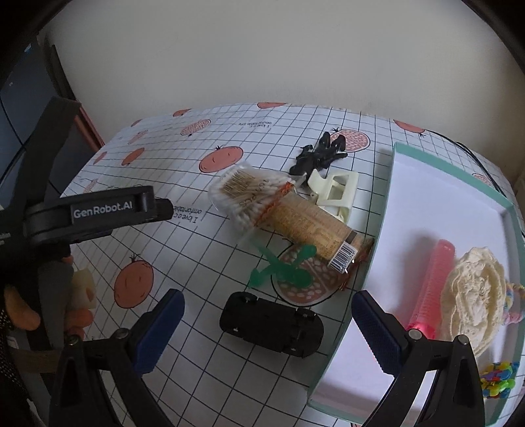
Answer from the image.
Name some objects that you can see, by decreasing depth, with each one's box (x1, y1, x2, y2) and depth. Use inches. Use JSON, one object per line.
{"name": "cotton swab pack", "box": [209, 164, 295, 232], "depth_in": 7.6}
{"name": "white plastic part", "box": [308, 169, 359, 224], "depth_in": 7.1}
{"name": "green plastic toy", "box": [248, 244, 317, 289], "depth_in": 6.4}

